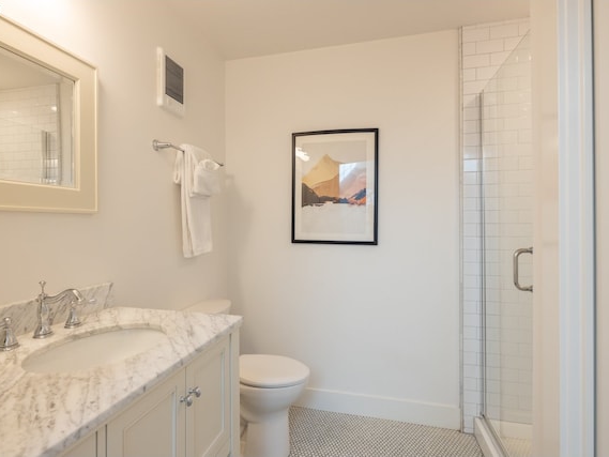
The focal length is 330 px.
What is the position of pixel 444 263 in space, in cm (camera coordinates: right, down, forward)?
(87, 22, 204)

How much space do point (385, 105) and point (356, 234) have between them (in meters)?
0.86

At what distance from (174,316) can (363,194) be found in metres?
1.38

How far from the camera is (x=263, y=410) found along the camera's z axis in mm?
1607

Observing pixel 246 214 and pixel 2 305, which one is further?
pixel 246 214

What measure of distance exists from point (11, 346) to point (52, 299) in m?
0.17

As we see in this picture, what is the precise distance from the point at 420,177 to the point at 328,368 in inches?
55.0

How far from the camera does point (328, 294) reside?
2209mm

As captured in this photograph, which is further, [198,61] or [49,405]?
[198,61]

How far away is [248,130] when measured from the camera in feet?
7.65

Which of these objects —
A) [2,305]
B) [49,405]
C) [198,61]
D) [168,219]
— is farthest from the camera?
[198,61]

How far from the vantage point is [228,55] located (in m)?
2.28

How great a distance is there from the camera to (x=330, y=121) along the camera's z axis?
2.20 m

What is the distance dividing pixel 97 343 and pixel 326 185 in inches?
60.7

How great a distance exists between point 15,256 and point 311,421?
1.81 metres

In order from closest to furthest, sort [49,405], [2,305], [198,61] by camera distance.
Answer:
[49,405] → [2,305] → [198,61]

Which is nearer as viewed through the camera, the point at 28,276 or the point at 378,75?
the point at 28,276

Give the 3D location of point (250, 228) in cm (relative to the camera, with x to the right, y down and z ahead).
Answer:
(-39, 0, 234)

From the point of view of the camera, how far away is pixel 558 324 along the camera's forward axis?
0.90 meters

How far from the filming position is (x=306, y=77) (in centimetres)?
223

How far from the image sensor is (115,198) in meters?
1.39

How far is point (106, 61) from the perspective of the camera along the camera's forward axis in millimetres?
1346

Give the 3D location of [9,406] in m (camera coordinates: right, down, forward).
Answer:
(-0.57, 0.34, 0.61)
